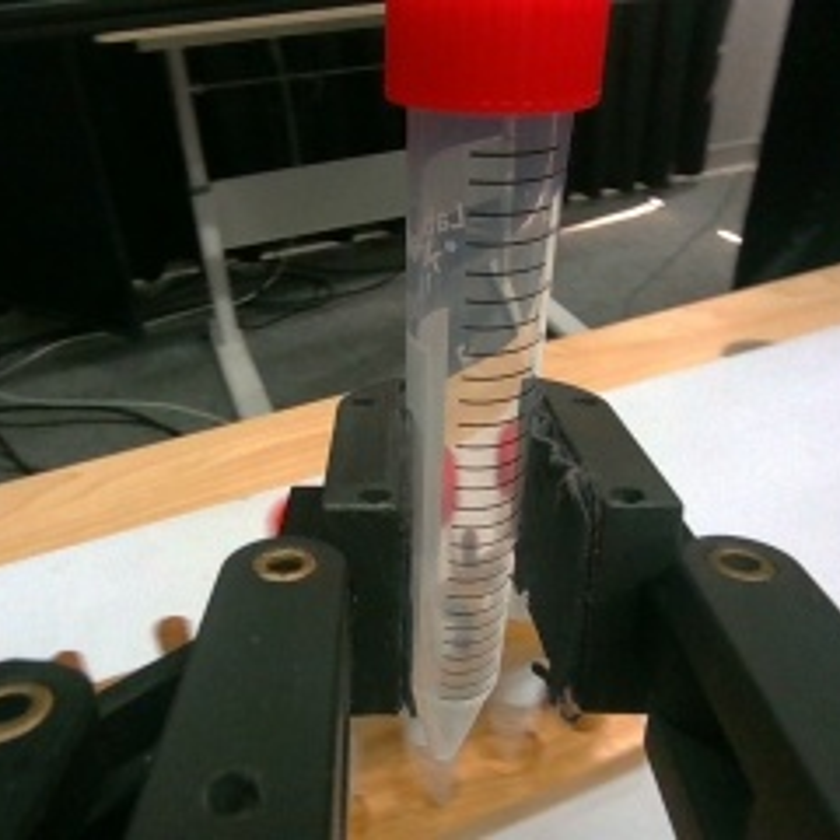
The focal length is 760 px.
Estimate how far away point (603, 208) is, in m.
2.42
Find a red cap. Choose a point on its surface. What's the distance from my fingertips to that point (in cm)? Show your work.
Where the fingertips would meet: pixel (460, 471), depth ~ 11.4 cm
Red cap: pixel (484, 57), depth ~ 6.2 cm
Forward = object depth - fingertip depth = 6.2 - 11.4 = -5.2 cm
Right of the fingertips ~ -0.2 cm
Down from the fingertips ~ -3.7 cm
Straight-line distance = sqrt(forward**2 + right**2 + down**2) = sqrt((-5.2)**2 + (-0.2)**2 + (-3.7)**2) = 6.4 cm
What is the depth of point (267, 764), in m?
0.05
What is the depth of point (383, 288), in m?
2.02
